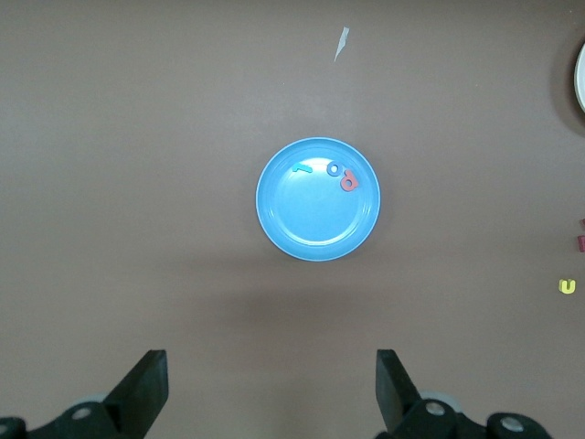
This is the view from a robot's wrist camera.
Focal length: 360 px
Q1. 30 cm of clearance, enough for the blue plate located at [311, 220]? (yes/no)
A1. Yes.

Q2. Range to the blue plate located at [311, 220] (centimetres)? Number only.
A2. 58.3

